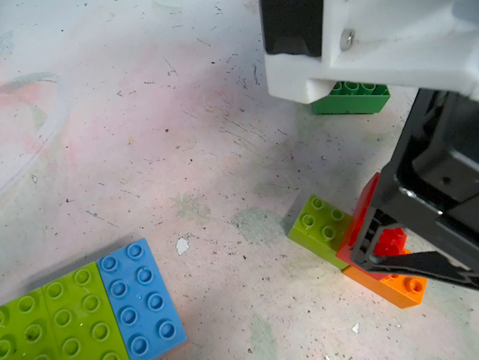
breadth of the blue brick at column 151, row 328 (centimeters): 3
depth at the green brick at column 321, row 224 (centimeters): 20
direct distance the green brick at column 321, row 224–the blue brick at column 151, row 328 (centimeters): 13
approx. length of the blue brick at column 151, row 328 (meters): 0.06
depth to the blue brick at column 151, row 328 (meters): 0.16
